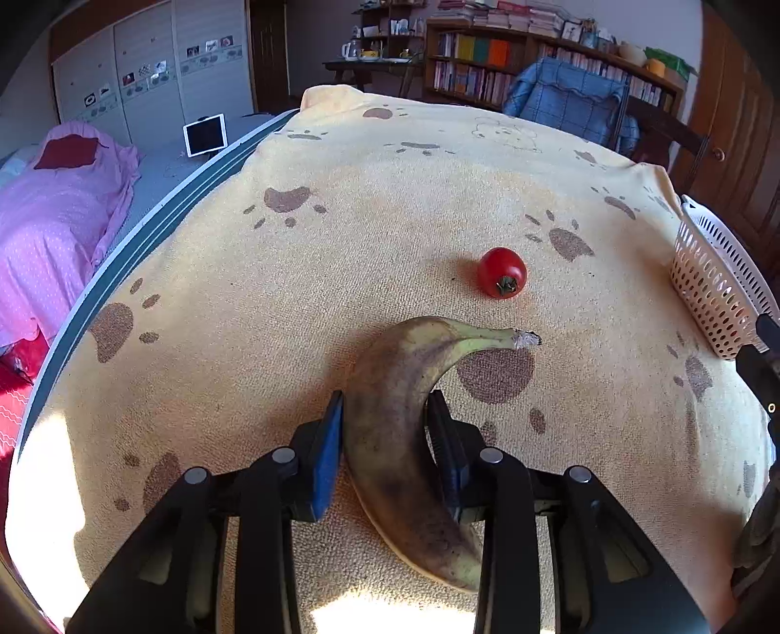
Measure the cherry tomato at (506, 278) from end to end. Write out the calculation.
True size: about 2.8 cm
Opposite edges: (483, 255), (520, 292)
Apparent size = sqrt((520 - 483)^2 + (292 - 255)^2) = 52 px
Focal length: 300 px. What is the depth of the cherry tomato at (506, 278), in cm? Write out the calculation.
Distance from the camera = focal length * true size / apparent size = 300 * 2.8 / 52 = 16.2 cm
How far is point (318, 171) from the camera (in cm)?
24.4
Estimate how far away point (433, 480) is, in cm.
9.2
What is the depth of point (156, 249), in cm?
17.3
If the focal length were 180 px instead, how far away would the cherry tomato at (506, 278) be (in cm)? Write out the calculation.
Distance from the camera = focal length * true size / apparent size = 180 * 2.8 / 52 = 9.7 cm
